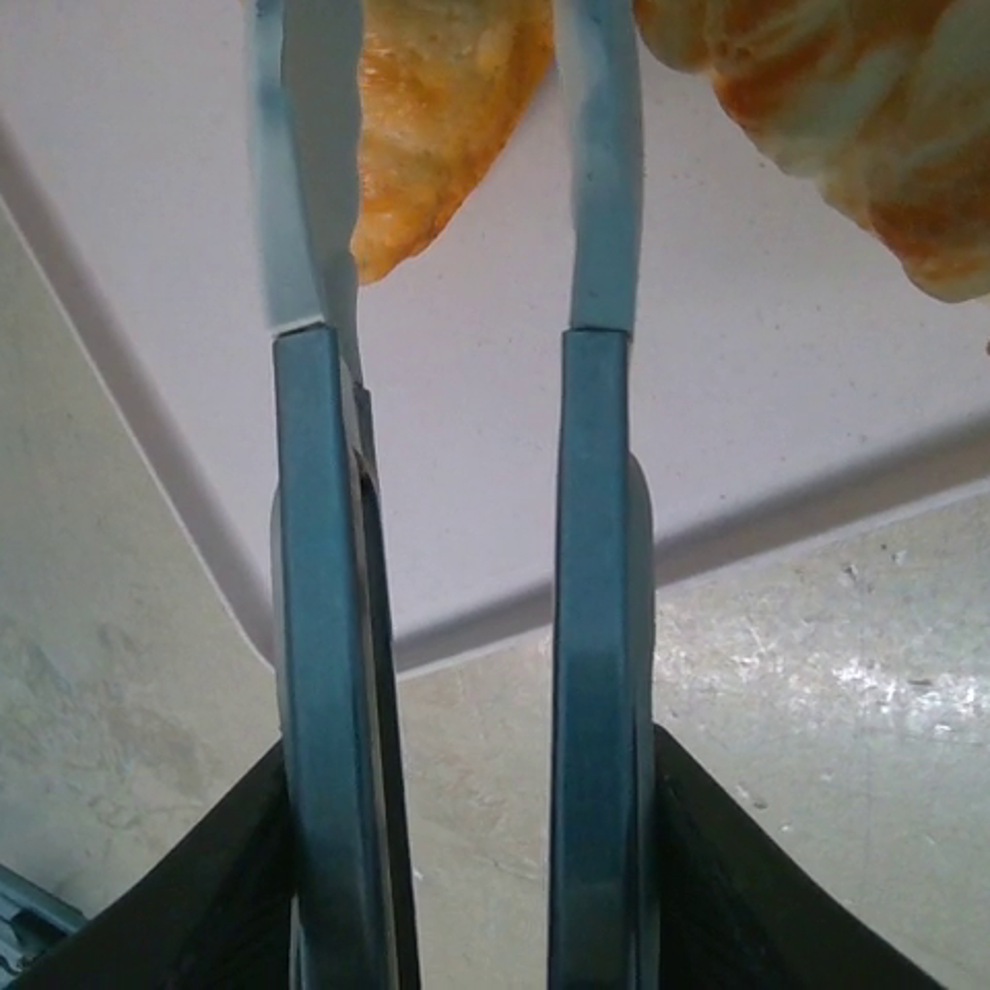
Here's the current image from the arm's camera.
<question>If the camera were rotated 180 degrees about its viewing axis, would the bread near column 953, row 122 appear to the left of the gripper?
1. yes 2. no</question>
<answer>1. yes</answer>
<question>If you cut the photo in half but wanted to keep the bread near column 953, row 122, which half would you keep, right or left?
1. left 2. right</question>
<answer>2. right</answer>
